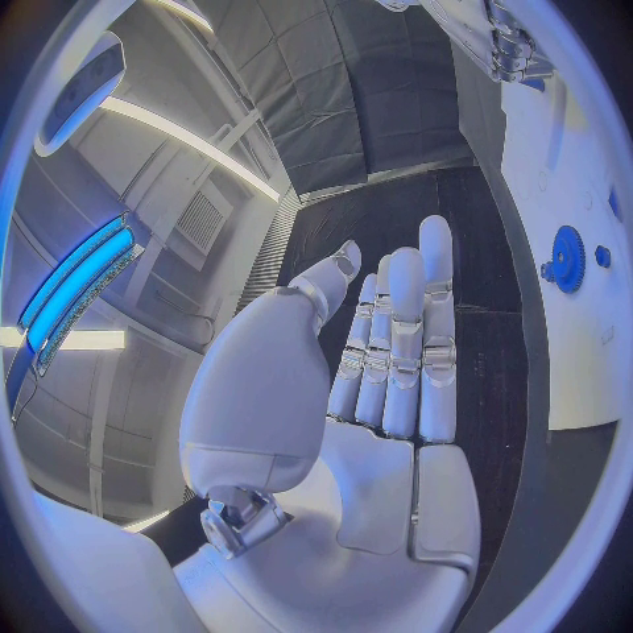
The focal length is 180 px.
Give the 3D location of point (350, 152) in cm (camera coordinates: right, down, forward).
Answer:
(22.7, -99.0, 110.8)

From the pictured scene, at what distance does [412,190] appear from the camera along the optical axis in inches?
40.65

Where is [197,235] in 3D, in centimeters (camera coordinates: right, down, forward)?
(-127.5, -68.9, 153.1)

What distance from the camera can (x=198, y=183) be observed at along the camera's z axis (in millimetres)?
1399

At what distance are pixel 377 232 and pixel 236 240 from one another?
155.7cm

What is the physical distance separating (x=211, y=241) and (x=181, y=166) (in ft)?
2.489

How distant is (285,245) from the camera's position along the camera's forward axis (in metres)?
1.388

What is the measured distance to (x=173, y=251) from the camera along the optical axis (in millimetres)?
1388

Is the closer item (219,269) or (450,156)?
(450,156)

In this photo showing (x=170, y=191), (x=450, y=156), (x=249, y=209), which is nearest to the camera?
(x=450, y=156)

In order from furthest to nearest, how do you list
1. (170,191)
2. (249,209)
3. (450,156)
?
1. (249,209)
2. (170,191)
3. (450,156)

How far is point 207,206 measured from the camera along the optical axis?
1.574 meters

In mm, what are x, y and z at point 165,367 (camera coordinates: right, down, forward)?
(-1542, 396, 1367)

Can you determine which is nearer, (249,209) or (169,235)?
(169,235)

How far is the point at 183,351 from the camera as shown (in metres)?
1.492

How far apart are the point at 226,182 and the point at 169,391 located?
1962 mm

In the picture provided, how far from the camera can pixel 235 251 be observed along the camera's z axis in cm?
181.8

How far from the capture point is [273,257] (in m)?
1.401

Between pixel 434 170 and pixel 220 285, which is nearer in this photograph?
pixel 434 170

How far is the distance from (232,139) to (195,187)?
2.419 feet

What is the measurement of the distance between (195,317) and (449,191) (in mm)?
2352

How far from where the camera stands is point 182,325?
1.502 meters

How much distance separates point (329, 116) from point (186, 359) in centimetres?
212.7
